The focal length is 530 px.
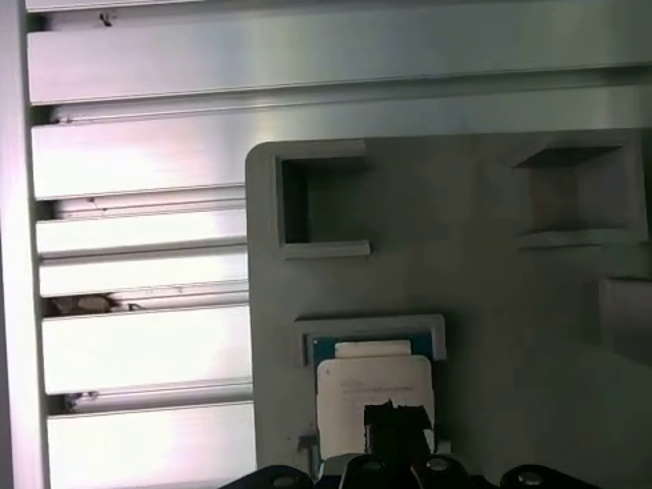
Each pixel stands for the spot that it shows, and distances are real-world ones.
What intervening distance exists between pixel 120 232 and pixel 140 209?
0.040 ft

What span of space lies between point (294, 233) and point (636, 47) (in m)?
0.167

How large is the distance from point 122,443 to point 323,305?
0.328 feet

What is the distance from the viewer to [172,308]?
0.222 metres

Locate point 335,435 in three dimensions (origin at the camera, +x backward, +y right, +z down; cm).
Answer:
(-19.5, 0.4, 6.9)

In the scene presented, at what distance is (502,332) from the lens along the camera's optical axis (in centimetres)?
20.9

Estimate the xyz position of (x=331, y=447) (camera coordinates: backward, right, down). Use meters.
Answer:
(-0.195, 0.002, 0.074)

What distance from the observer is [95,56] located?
0.735ft

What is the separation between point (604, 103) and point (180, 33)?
181mm

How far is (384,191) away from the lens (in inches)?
8.32

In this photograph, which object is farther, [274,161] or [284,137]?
[284,137]

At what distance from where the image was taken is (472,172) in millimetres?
209

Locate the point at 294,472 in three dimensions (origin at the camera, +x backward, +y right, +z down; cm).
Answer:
(-11.0, -0.6, 4.7)

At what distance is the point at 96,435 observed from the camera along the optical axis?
8.78 inches

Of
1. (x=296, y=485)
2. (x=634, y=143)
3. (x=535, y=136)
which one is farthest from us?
(x=535, y=136)

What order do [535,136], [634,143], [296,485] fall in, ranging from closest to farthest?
[296,485] < [634,143] < [535,136]

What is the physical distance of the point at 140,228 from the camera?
0.731ft

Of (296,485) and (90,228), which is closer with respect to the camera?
(296,485)

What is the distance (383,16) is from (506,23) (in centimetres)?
5.2

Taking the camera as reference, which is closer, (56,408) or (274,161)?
(274,161)

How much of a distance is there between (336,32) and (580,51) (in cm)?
10.4

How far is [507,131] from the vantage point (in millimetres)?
215

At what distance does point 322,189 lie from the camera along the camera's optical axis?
0.699 ft
